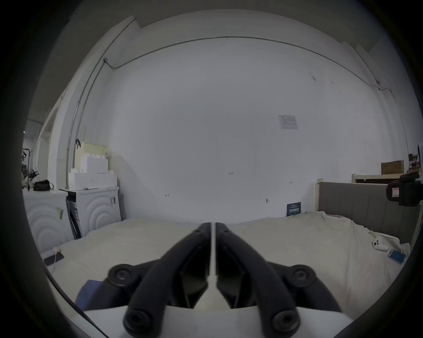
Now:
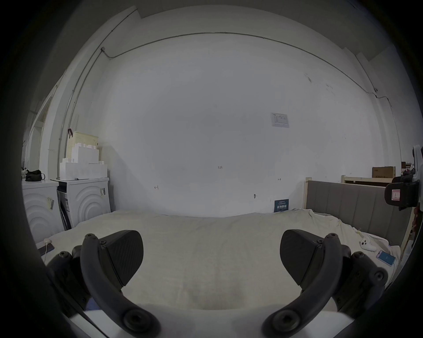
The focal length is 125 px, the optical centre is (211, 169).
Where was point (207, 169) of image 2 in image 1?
[218, 175]
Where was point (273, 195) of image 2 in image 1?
[285, 198]
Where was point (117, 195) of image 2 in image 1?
[127, 204]
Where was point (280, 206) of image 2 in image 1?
[292, 210]
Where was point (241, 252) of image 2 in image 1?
hidden
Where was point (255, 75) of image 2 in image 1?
[260, 78]
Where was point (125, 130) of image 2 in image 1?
[133, 139]
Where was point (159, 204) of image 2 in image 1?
[170, 212]
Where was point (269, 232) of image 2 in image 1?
[283, 237]
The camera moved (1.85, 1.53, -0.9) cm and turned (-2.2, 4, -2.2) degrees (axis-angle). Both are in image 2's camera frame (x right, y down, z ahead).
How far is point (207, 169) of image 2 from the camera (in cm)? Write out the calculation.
In image 1: (218, 175)
Lens distortion: small
With the camera's turn undone = (218, 175) rotated by (2.2, -4, 2.2) degrees = (209, 170)
Shift in x = 209 - 207 = 2 px, too small to triangulate
Depth by eye ≈ 116.7 cm
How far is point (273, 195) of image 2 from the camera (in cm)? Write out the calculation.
In image 1: (285, 198)
Lens distortion: too large to triangulate
Depth by eye ≈ 114.3 cm
